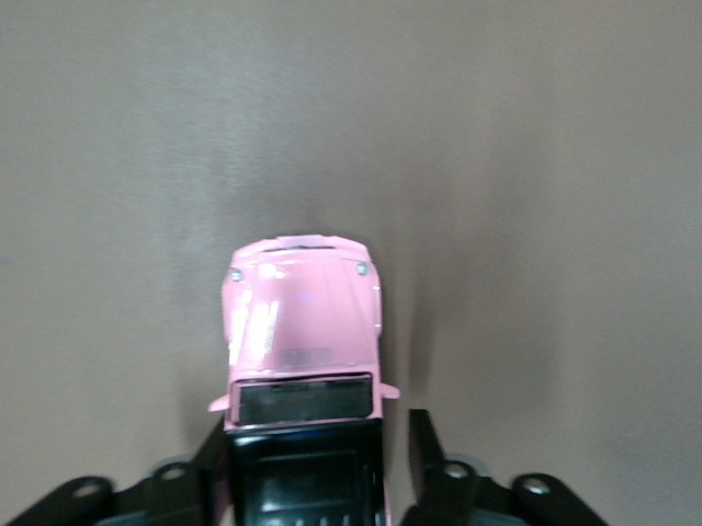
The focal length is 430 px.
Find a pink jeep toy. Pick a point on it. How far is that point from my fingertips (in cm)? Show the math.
Where the fingertips would meet: at (327, 428), depth: about 16.4 cm
Pink jeep toy: at (301, 404), depth: about 11.9 cm
Forward = object depth - fingertip depth = 11.9 - 16.4 = -4.5 cm
Right of the fingertips: about -0.5 cm
Down from the fingertips: about -2.4 cm
Total distance = sqrt(forward^2 + right^2 + down^2) = sqrt((-4.5)^2 + (-0.5)^2 + (-2.4)^2) = 5.1 cm
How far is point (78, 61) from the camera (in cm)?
14.6
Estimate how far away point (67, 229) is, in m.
0.150
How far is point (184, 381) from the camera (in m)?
0.158
